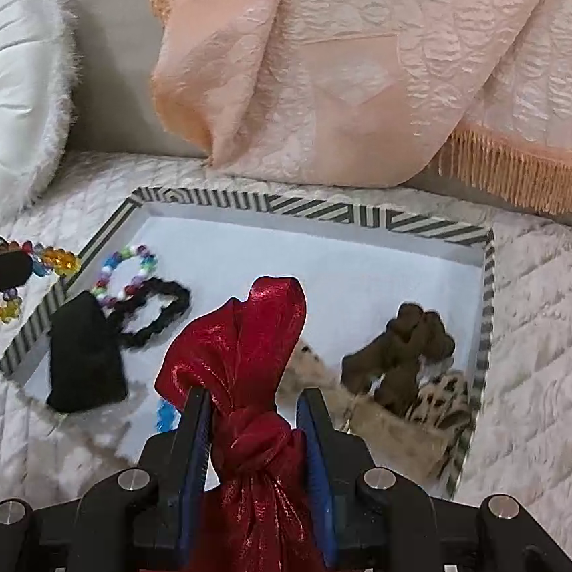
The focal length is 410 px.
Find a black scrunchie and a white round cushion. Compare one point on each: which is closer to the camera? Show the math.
Black scrunchie: pixel (155, 284), depth ~ 33.0 cm
White round cushion: pixel (7, 65), depth ~ 40.3 cm
Compare the depths: 33.0 < 40.3
Closer: black scrunchie
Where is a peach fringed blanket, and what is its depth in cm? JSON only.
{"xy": [374, 5], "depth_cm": 24.8}
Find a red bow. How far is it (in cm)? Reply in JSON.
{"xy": [255, 559], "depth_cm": 8.8}
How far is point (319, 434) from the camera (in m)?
0.093
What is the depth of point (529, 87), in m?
0.210
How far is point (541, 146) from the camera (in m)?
0.230
